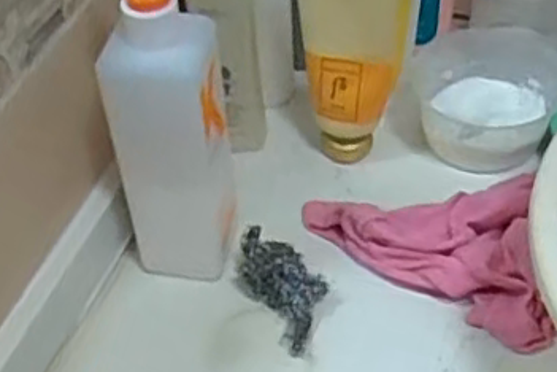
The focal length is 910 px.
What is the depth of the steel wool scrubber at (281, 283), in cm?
60.1
